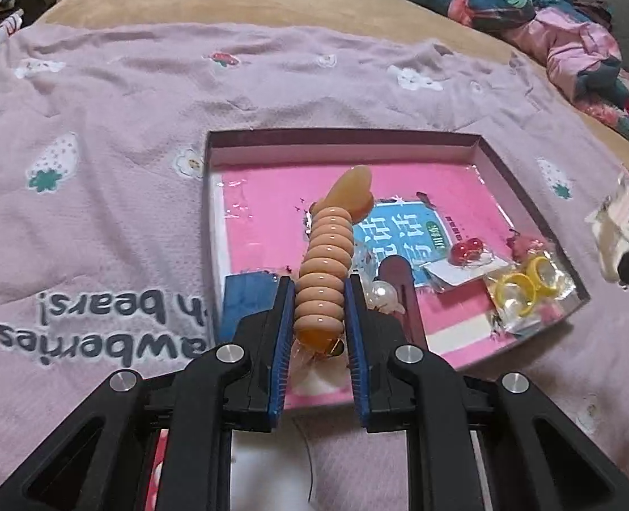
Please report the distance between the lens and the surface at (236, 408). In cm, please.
6.8 cm.
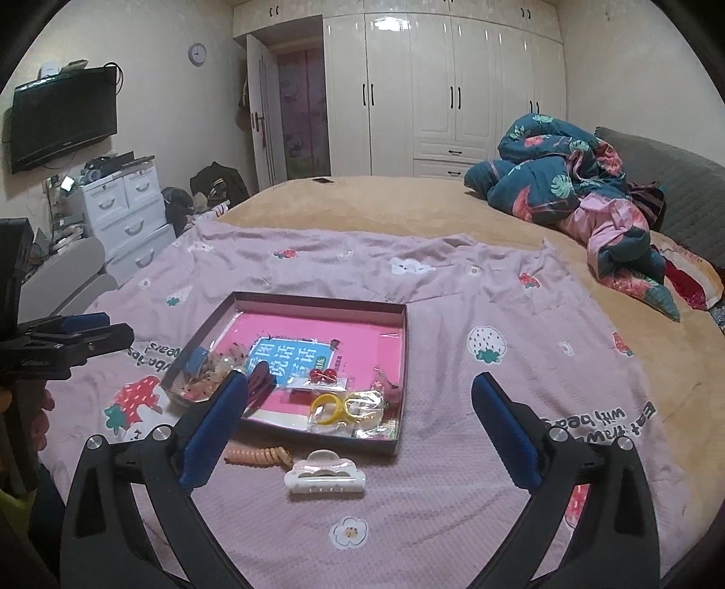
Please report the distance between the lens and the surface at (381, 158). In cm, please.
239.3 cm.
